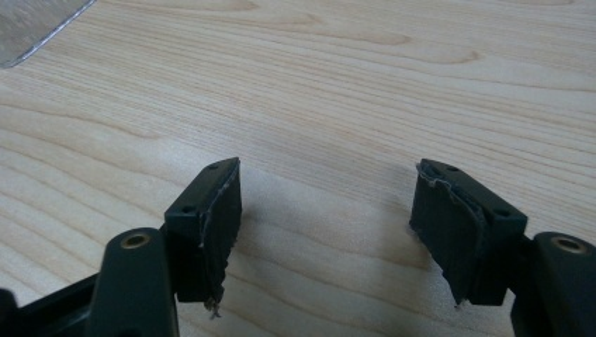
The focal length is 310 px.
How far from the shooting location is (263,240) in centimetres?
10.4

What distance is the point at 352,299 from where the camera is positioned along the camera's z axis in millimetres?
95

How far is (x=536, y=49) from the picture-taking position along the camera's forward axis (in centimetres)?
14.9

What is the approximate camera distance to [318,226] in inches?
4.18

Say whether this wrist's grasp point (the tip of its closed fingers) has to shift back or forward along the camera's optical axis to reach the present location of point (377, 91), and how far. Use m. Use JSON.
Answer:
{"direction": "forward", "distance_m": 0.024}

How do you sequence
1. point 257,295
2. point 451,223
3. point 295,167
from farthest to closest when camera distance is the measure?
1. point 295,167
2. point 257,295
3. point 451,223

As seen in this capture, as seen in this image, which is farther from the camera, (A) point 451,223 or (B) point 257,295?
(B) point 257,295

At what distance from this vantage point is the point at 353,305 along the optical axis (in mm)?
94

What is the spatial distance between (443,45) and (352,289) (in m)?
0.126

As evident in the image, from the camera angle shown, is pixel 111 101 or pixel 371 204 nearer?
pixel 371 204

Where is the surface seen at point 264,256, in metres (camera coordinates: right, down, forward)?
(-0.011, 0.029, 0.101)

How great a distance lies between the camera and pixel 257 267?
0.100m

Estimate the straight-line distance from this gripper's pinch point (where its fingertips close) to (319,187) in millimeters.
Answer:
1

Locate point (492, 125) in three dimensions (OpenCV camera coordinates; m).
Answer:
(0.081, -0.018, 0.127)

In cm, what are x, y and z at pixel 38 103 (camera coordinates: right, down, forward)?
(-11.5, -2.9, 13.5)

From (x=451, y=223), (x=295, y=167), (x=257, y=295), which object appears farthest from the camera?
(x=295, y=167)

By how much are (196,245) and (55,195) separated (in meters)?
0.084

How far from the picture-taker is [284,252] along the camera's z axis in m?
0.102

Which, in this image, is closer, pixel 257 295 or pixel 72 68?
pixel 257 295

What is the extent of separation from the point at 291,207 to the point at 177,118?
0.064 metres

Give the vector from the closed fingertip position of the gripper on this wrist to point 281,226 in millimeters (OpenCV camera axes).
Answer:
(-14, 14, -6)

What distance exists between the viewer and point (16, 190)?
114 mm

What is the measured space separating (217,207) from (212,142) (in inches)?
2.22

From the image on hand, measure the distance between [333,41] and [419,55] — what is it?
0.042m

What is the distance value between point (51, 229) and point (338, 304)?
0.334 feet

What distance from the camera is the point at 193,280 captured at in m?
0.067

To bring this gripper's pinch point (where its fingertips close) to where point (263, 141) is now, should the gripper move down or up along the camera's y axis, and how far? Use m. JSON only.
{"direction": "up", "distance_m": 0.018}
